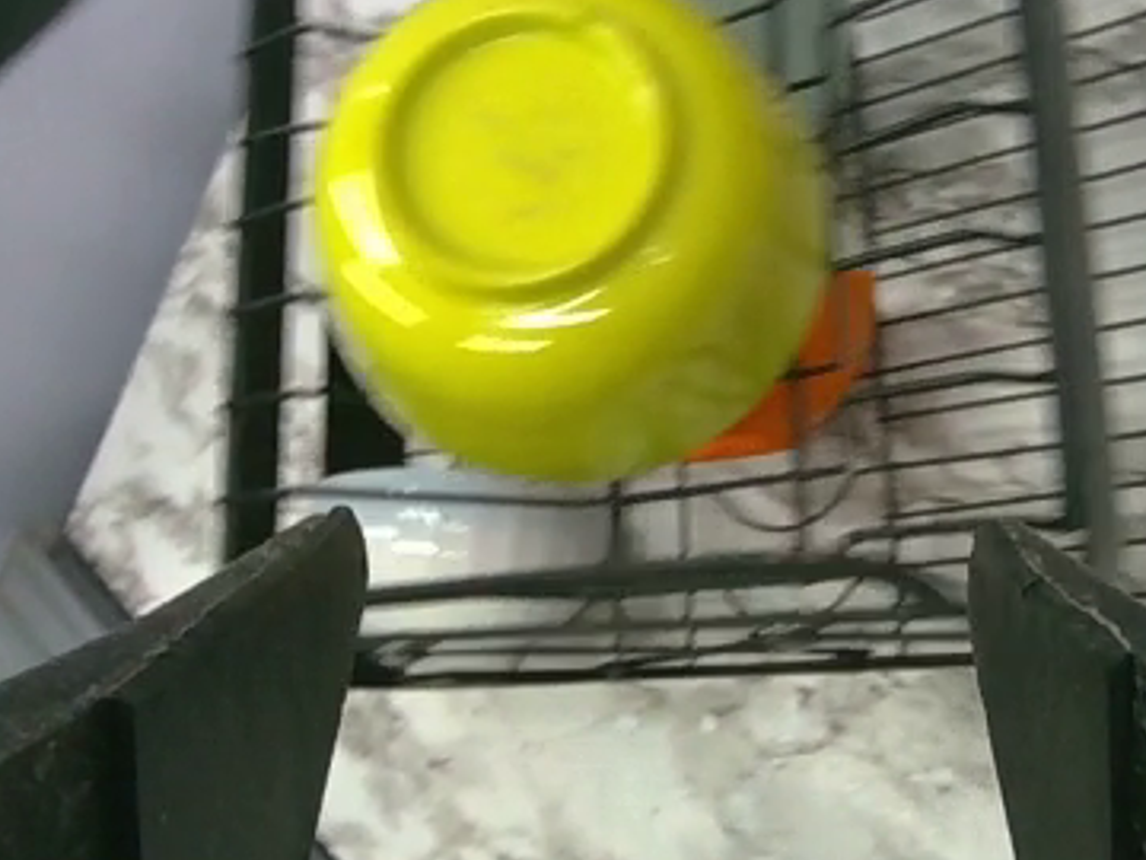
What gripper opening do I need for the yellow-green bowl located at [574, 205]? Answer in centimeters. 9.7
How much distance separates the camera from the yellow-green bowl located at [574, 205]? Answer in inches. 9.0
